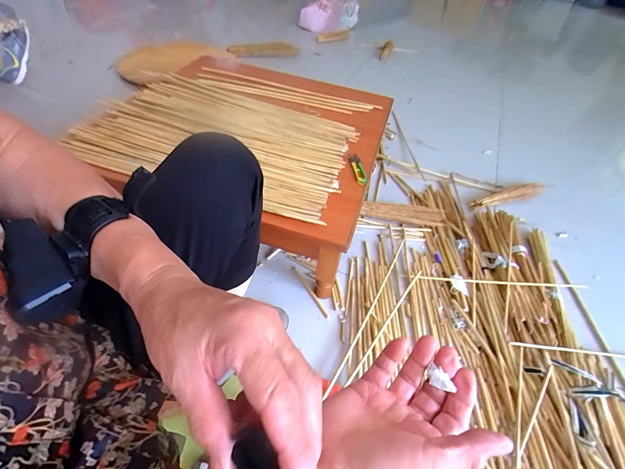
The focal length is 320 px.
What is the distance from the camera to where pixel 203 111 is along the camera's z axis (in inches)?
33.90

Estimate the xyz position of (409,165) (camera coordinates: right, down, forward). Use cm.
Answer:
(36.8, -26.1, 120.2)

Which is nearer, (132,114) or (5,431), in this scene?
(5,431)

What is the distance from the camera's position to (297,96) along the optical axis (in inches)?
38.51

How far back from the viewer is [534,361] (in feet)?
2.28

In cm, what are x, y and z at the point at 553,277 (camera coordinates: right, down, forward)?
(65.6, 11.8, 86.7)

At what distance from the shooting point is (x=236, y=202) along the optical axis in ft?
1.21

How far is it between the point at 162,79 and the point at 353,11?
157.0 centimetres

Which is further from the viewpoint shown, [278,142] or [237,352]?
[278,142]

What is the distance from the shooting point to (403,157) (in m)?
1.25

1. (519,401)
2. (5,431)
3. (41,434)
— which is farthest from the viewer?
(519,401)

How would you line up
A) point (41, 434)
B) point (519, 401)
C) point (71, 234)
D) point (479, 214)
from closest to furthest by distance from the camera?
1. point (41, 434)
2. point (71, 234)
3. point (519, 401)
4. point (479, 214)

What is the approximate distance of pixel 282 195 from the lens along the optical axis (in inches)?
26.23

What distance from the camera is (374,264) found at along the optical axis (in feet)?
2.89

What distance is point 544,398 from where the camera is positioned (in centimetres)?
64.5

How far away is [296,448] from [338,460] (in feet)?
0.16

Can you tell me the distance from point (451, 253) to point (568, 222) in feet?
3.23

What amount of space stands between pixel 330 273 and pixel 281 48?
4.899ft

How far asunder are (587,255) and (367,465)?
1.20 metres

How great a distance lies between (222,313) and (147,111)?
821 mm

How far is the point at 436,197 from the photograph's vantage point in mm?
1097

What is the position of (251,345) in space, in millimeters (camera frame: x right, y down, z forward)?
(-34, 61, 176)
